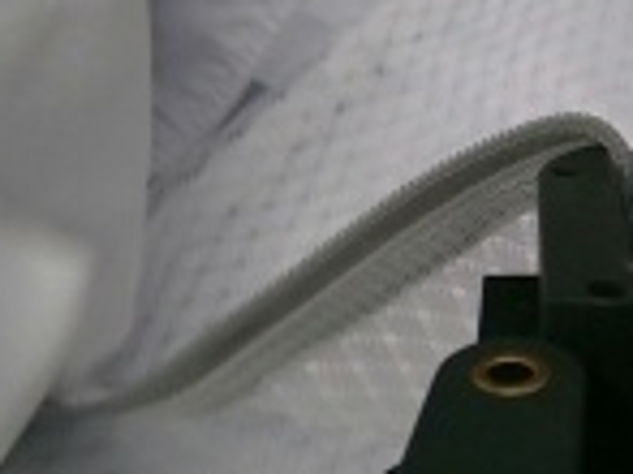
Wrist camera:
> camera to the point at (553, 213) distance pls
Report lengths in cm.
Around 9.2 cm.
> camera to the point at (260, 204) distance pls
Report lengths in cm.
Around 20.3 cm.
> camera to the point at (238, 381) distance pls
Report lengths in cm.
Around 17.3 cm.
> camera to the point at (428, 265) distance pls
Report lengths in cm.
Around 17.2 cm.
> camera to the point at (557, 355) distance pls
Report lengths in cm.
Around 7.2 cm.
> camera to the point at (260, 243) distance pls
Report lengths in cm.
Around 19.8 cm.
